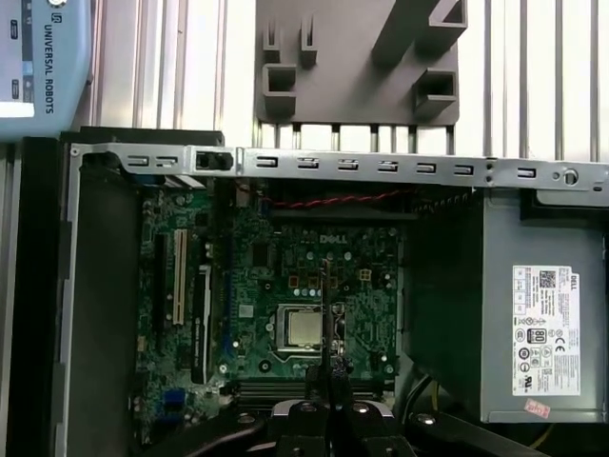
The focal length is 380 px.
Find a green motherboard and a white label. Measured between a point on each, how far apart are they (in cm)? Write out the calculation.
Green motherboard: at (231, 285), depth: about 35.5 cm
White label: at (546, 364), depth: about 22.4 cm
Difference across the image: about 21.6 cm
Depth difference = 35.5 - 22.4 = 13.1 cm
Total distance = sqrt(difference across the image^2 + depth difference^2) = sqrt(21.6^2 + 13.1^2) = 25.3 cm
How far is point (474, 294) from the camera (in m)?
0.23
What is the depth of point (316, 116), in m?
0.37
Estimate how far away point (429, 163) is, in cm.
20.9
